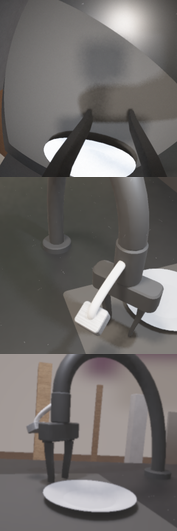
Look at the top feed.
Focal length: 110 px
Question: closer to camera: the surface at [176, 136] or the plate at [96, 160]?
A) the plate at [96, 160] B) the surface at [176, 136]
Answer: B) the surface at [176, 136]

Question: Which sits closer to the camera, the surface at [80, 122] or the surface at [62, 90], in this frame?
A) the surface at [62, 90] B) the surface at [80, 122]
Answer: B) the surface at [80, 122]

Question: How far off is the surface at [124, 98] from whoever took this picture?
A) 18.2 inches B) 9.9 inches C) 5.4 inches
Answer: C) 5.4 inches

Question: depth check: the surface at [176, 139] vs the surface at [117, 19], which is farther
A) the surface at [117, 19] B) the surface at [176, 139]
Answer: B) the surface at [176, 139]

Question: If you stretched a string from the plate at [96, 160] straight to the surface at [176, 136], how long would it be?
A) 6.9 inches B) 15.0 inches C) 3.1 inches D) 1.4 inches
Answer: A) 6.9 inches

Question: How far away from the viewer does the surface at [137, 88] sit?
A) 5.1 inches B) 2.6 inches
Answer: A) 5.1 inches

Question: How far does the surface at [62, 90] sit from the surface at [124, 98]?
A) 3.3 inches B) 1.7 inches C) 0.9 inches D) 0.4 inches
Answer: A) 3.3 inches

